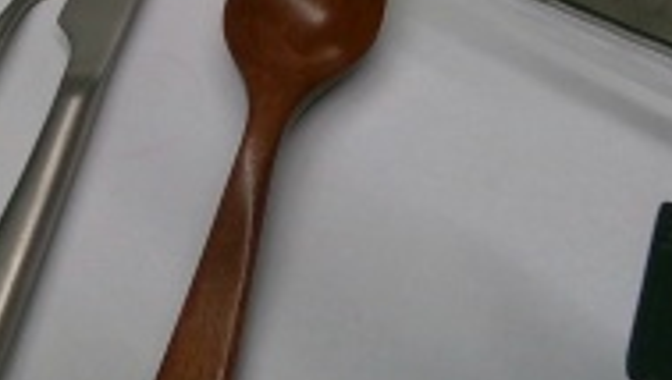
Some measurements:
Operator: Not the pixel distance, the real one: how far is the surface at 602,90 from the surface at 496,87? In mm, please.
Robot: approximately 25 millimetres
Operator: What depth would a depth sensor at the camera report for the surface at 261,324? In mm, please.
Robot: approximately 153 millimetres
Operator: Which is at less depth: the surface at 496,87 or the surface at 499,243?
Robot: the surface at 499,243
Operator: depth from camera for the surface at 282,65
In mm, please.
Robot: approximately 190 millimetres
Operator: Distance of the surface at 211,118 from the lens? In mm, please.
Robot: approximately 189 millimetres
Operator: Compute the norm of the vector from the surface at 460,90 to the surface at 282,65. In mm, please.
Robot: approximately 45 millimetres
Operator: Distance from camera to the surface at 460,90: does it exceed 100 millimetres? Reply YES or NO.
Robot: YES
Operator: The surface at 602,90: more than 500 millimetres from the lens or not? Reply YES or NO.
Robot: NO
